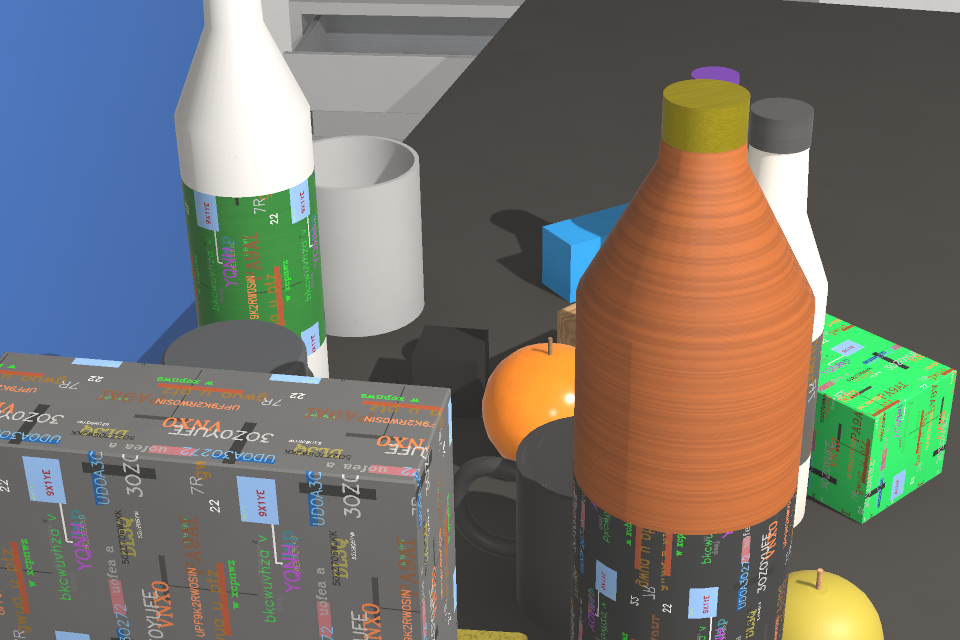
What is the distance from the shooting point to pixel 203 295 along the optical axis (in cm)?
90.6

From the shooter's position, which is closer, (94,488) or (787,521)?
(94,488)

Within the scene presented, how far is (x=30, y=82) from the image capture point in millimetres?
1397

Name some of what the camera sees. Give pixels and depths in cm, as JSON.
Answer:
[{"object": "bottle", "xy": [689, 394], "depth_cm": 54.8}, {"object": "mug", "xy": [369, 234], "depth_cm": 99.4}]

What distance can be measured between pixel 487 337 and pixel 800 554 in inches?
9.41

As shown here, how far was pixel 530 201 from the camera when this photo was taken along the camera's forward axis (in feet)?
3.979

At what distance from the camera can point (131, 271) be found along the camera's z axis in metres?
1.626

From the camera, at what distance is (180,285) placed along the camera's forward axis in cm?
174.2

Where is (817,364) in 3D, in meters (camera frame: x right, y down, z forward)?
(0.172, 0.023, 0.796)

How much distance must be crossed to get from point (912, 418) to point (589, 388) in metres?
0.322

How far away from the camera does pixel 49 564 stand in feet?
1.815

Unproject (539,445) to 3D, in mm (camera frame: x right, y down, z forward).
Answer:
(30, 63, 777)

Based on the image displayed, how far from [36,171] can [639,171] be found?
559mm

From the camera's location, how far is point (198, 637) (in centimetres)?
55.7

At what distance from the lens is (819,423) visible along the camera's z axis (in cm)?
83.8

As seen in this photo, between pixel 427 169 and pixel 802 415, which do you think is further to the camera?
pixel 427 169

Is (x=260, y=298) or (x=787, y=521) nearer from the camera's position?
(x=787, y=521)

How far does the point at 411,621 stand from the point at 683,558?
11.1cm
